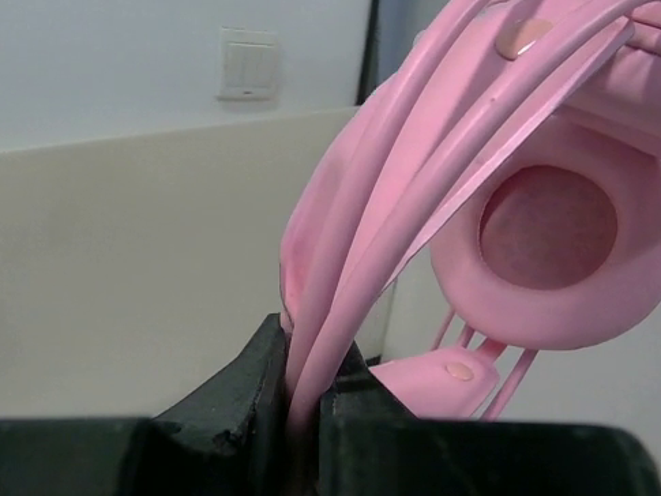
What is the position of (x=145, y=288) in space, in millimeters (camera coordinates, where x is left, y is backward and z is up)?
(256, -738, -56)

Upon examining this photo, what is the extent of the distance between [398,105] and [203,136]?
62.5 cm

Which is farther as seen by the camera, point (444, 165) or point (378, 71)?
point (378, 71)

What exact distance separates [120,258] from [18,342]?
0.531 feet

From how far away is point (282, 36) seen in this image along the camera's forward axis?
75.0 cm

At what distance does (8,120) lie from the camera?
588 millimetres

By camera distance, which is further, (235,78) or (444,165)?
(235,78)

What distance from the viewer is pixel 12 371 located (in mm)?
675

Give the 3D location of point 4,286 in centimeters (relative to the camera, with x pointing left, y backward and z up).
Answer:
(38.0, -62.0, -4.6)

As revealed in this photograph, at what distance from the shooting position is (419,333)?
1058 mm

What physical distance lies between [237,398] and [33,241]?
626 millimetres

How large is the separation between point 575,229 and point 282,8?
2.069 feet

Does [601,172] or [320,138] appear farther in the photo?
[320,138]

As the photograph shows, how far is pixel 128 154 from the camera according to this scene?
2.107 feet

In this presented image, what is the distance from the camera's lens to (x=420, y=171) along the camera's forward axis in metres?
0.10

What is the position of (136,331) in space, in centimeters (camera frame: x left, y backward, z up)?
(27.8, -76.4, -12.1)

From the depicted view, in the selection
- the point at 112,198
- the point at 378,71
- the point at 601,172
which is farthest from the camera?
the point at 378,71

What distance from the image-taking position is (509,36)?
4.29 inches

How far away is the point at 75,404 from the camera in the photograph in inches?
29.77

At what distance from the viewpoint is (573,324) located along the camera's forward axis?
0.692 ft

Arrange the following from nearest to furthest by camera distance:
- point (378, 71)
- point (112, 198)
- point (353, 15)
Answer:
point (112, 198) < point (353, 15) < point (378, 71)

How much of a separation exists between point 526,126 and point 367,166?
3.2 cm

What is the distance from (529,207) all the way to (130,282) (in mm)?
619
